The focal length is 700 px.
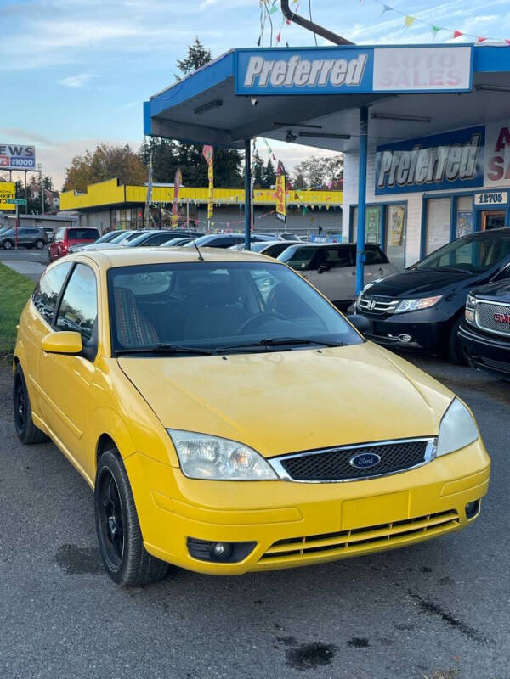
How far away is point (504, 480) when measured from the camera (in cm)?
480

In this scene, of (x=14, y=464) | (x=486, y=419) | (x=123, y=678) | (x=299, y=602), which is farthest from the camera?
(x=486, y=419)

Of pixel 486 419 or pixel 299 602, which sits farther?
pixel 486 419

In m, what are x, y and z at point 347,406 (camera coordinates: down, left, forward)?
(0.31, -0.43, 3.26)

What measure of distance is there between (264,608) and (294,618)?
155mm

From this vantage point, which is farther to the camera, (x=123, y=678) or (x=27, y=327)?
(x=27, y=327)

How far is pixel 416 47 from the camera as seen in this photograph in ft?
32.7

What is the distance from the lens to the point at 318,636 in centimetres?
296

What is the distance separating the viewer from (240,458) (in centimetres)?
292

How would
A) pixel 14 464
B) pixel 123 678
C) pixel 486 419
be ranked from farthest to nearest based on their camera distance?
pixel 486 419
pixel 14 464
pixel 123 678

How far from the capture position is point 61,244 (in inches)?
1208

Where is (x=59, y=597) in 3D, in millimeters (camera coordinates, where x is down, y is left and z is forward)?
(1219, 919, 3275)

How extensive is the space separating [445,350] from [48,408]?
5.82 meters

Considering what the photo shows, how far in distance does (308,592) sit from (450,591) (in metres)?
0.69

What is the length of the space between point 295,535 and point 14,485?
2.62 metres

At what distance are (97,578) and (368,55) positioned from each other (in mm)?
8979

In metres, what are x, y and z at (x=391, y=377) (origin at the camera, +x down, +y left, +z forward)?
(0.20, -0.73, 3.72)

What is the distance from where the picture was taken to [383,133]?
639 inches

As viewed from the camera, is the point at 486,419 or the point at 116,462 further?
the point at 486,419

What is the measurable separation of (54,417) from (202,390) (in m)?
1.59

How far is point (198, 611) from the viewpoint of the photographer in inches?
124

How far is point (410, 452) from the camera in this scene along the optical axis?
3.13 meters

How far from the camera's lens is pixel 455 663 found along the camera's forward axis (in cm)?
278
